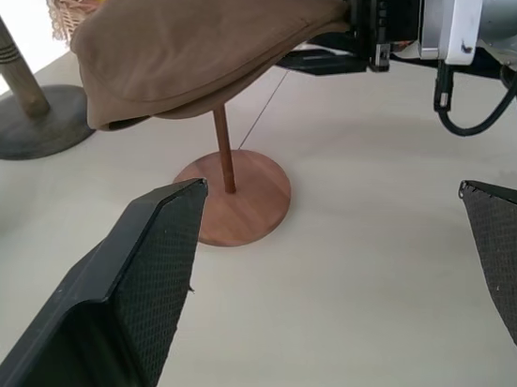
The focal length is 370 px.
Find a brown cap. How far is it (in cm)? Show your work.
Position in the image: (202, 26)
Edges: (77, 62), (341, 0)
Apparent span = √((341 − 77)² + (62 − 0)²) = 271 px
Physical span ≈ 18.5 cm
Depth = focal length × physical span ÷ apparent span = 370 × 18.5 ÷ 271 = 25.3 cm
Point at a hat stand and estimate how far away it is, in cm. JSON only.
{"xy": [232, 204], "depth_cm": 40.1}
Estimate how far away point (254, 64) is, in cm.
23.6
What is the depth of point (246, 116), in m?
0.522
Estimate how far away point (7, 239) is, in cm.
37.0
